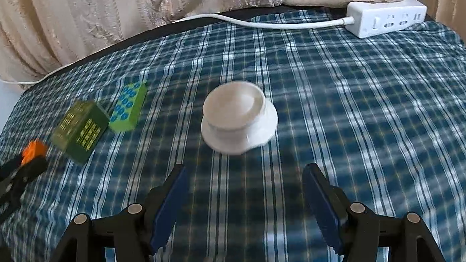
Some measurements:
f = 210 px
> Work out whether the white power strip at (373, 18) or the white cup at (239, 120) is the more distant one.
the white power strip
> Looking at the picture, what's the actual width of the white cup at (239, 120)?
2.5 in
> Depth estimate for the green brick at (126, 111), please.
7.4 in
